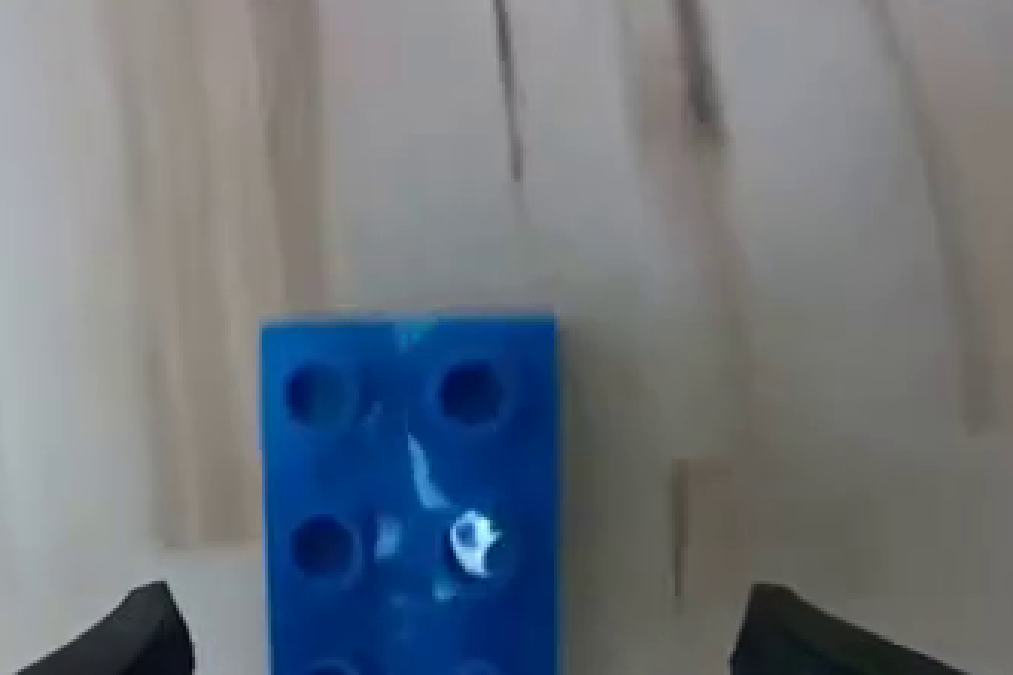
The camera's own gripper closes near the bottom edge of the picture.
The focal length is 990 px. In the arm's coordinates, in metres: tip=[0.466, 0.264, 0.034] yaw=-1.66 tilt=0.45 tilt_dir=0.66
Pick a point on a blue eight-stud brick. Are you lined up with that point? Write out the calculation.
Blue eight-stud brick: at (412, 603)
Spot straight below the gripper: (459, 642)
Error right in the image ≈ -0.004 m
Error up in the image ≈ 0.005 m
Image right, in the arm's axes = (cos(yaw), sin(yaw)) = (cos(-1.66), sin(-1.66)) = (-0.089, -0.996)
Image up, in the arm's axes = (-sin(yaw), cos(yaw)) = (0.996, -0.089)
Move = error right × image right + error up × image up = -0.004 × (-0.089, -0.996) + 0.005 × (0.996, -0.089) = (0.005, 0.004) m
Goal = tip + move = (0.466, 0.264) + (0.005, 0.004) = (0.471, 0.268) m
Distance to move = √(0.005² + 0.004²) = 0.006 m
Lined up (within 0.02 m)? 0.006 < 0.02, so yes
